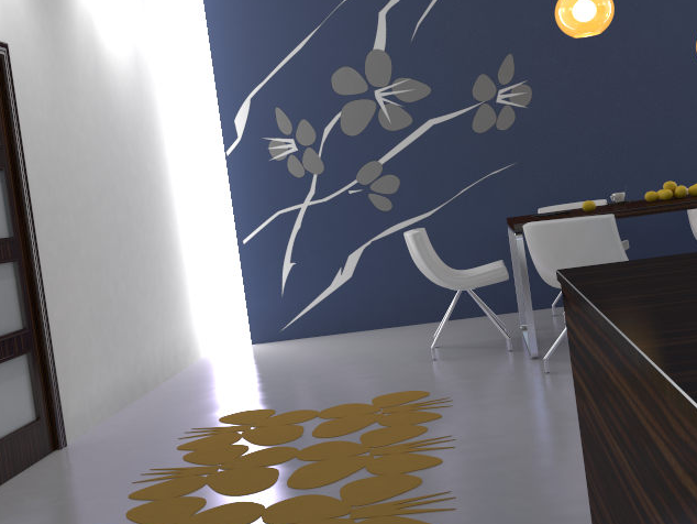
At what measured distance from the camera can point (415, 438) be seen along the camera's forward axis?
4177 mm

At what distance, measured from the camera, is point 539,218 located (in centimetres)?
585

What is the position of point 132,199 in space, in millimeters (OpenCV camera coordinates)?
(-1426, -411, 6457)

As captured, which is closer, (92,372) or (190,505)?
(190,505)

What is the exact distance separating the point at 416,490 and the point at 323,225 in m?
4.48

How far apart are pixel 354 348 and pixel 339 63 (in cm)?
229

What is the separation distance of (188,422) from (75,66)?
222cm

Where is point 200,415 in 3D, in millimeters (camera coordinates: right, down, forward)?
(-801, 830, 5330)

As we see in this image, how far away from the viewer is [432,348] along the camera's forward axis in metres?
6.02

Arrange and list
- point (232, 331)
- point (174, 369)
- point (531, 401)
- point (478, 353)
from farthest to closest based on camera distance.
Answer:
point (232, 331) > point (174, 369) > point (478, 353) > point (531, 401)

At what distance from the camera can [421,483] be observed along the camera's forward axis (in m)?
3.52

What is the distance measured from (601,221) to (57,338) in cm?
283

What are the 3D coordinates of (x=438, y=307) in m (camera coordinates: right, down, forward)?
(0.71, 0.36, 7.72)

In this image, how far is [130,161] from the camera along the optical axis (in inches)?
256

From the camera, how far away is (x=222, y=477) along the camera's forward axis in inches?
157

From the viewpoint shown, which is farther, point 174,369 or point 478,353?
point 174,369

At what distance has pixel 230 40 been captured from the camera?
776cm

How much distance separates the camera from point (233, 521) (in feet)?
11.1

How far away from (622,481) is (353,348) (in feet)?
18.7

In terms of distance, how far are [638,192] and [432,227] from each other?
1604 millimetres

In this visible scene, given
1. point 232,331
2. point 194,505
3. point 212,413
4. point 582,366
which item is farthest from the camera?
point 232,331

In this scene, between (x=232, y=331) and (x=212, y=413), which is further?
(x=232, y=331)

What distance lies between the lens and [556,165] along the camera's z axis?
752 centimetres
